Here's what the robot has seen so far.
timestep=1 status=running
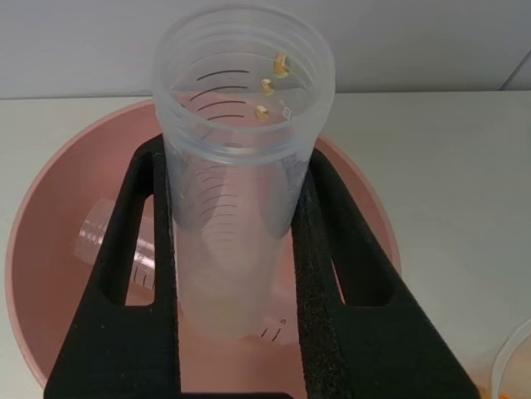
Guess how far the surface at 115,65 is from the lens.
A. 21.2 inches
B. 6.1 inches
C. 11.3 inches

C.

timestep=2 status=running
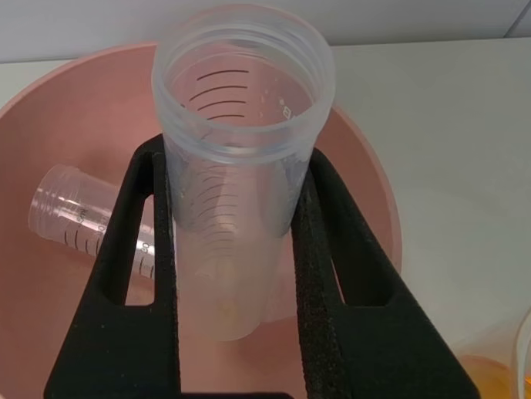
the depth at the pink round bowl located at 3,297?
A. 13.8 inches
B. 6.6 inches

B.

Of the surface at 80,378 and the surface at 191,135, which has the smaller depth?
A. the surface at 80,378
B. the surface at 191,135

A.

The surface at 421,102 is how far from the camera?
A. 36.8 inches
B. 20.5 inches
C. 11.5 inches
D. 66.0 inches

C.

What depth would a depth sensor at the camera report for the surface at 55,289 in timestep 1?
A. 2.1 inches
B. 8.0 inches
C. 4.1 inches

B.

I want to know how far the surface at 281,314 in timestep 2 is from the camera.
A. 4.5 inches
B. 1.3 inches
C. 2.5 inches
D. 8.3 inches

D.

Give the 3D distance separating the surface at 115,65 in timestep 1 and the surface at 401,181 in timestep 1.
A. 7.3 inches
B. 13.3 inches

A.

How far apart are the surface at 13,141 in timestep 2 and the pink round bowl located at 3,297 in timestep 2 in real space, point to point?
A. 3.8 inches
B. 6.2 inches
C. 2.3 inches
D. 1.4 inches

C.

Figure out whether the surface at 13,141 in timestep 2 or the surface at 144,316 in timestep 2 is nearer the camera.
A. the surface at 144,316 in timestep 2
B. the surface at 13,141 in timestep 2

A.

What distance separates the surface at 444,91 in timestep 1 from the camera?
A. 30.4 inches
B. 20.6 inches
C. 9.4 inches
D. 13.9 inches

D.

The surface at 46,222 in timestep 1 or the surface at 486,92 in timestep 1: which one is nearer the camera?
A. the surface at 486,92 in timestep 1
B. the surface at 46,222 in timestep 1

B.

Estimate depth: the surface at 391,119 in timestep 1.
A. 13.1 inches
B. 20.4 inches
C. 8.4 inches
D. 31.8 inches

A.

